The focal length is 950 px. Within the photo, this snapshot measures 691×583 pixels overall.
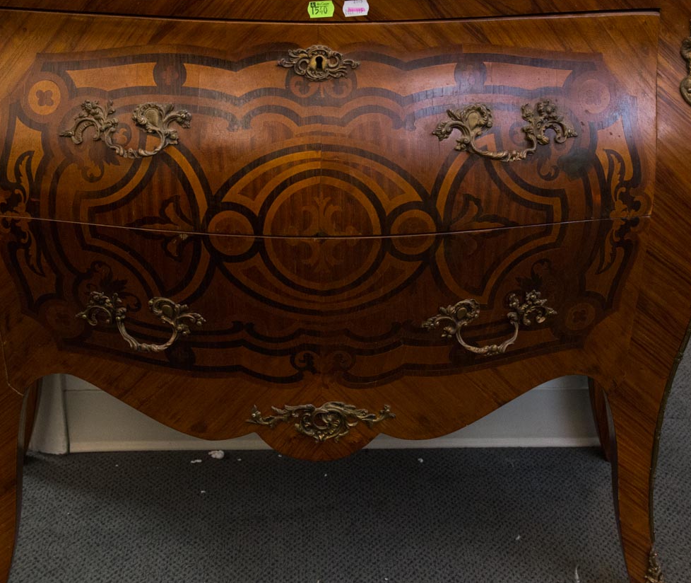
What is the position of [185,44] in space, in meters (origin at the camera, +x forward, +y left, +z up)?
(1.23, 0.21, 0.32)

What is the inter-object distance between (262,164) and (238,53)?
0.49 ft

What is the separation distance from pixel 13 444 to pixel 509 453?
3.26 ft

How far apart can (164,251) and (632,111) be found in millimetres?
651

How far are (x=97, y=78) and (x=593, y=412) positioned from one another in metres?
1.22

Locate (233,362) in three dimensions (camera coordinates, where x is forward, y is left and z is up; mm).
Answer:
(1375, 162, -103)

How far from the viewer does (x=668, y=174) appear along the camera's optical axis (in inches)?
50.7

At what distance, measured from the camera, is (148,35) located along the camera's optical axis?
1.23 m

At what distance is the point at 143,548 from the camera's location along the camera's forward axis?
1.71 m

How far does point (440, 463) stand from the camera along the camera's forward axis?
1934mm

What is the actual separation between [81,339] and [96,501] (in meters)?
0.55

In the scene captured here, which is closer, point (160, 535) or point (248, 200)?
point (248, 200)

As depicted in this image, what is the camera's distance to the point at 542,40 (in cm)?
125

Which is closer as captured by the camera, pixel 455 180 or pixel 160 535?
pixel 455 180

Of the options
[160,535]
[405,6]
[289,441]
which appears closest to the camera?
[405,6]

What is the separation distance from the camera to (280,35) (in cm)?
123

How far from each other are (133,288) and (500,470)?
0.93 meters

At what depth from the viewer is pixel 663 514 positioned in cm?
181

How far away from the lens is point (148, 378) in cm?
141

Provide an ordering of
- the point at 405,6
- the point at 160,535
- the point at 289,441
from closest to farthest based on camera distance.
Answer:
the point at 405,6, the point at 289,441, the point at 160,535

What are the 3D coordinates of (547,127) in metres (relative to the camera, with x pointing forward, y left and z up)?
(1.25, -0.27, 0.22)

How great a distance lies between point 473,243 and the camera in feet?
4.20
